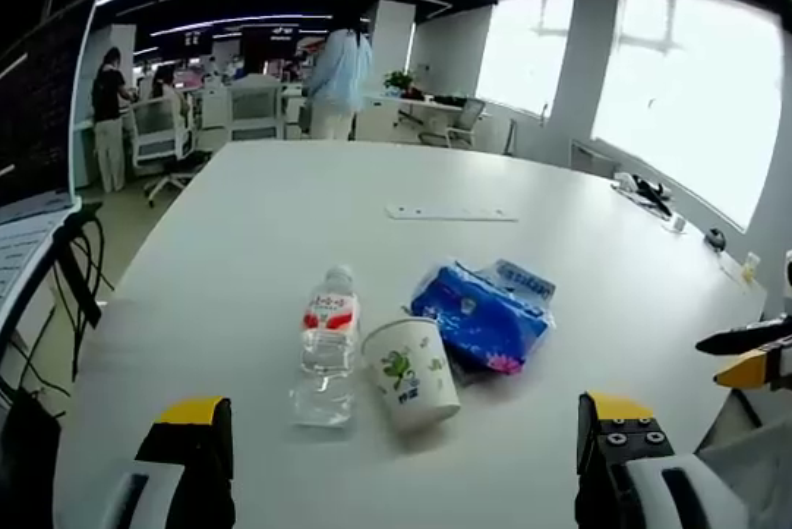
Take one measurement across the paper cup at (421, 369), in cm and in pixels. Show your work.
True span: about 6.2 cm
Endpoints: (375, 385), (447, 361)
Span in the image = sqrt((447 - 375)^2 + (385 - 361)^2) = 76 px
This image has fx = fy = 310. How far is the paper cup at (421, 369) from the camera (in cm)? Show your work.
Distance = focal length * true span / span in the image = 310 * 6.2 / 76 = 25.3 cm
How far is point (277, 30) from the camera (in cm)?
225.4
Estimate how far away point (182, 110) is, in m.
1.908
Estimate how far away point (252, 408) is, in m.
0.228
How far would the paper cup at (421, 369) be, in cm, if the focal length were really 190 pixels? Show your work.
Distance = focal length * true span / span in the image = 190 * 6.2 / 76 = 15.5 cm
